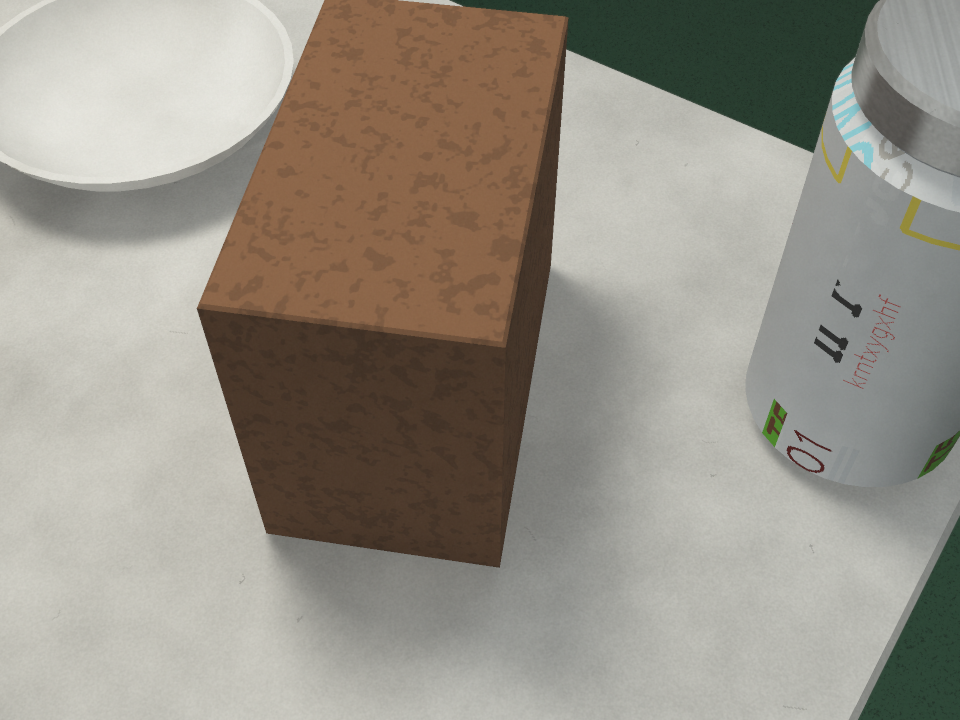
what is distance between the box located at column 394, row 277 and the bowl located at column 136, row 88 Looks like 22.8cm.
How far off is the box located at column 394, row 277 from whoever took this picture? Around 23.8cm.
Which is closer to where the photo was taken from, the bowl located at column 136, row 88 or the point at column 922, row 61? I'd say the point at column 922, row 61.
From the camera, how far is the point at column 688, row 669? 28.6cm or so.
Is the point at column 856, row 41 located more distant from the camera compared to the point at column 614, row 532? Yes.
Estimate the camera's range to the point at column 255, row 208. That's 25.0cm.
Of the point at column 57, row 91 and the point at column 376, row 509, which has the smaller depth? The point at column 376, row 509, it seems.
